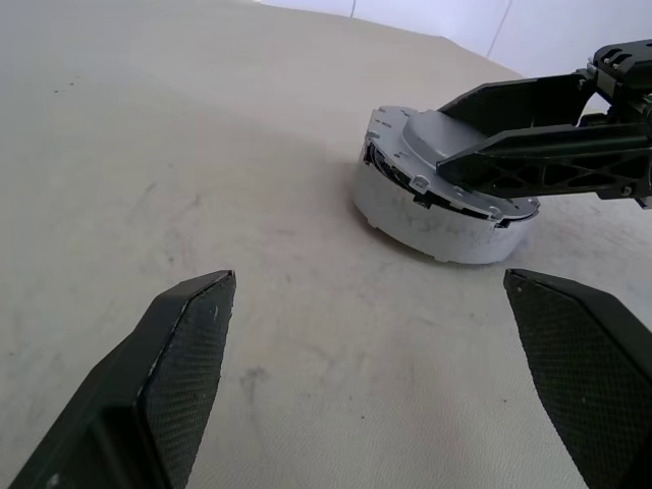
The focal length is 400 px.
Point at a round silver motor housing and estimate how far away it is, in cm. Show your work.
Location: (449, 223)
Endpoints: (362, 148), (526, 229)
Apparent span = √((526 − 362)² + (229 − 148)²) = 183 px
Actual span ≈ 8.3 cm
Distance = focal length × actual span / apparent span = 400 × 8.3 / 183 = 18.1 cm
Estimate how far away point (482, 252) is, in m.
0.179
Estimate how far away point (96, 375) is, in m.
0.060
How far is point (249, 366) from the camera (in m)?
0.121
